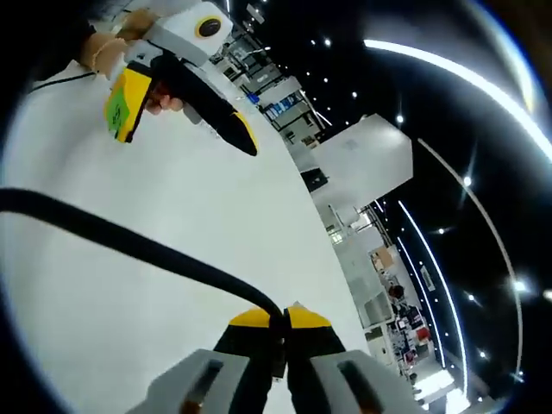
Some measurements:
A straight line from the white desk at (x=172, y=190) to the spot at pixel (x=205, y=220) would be 6 centimeters long.
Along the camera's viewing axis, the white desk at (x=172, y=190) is 21 centimeters out.
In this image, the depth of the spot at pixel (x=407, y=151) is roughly 231 centimeters.
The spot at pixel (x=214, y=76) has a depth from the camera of 82 centimeters.
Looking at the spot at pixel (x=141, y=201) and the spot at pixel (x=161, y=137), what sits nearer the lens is the spot at pixel (x=141, y=201).
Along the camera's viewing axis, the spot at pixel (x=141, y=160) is 18 centimeters out.
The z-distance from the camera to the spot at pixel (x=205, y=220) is 24 centimeters.
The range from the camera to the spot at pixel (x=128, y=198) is 14 centimeters.
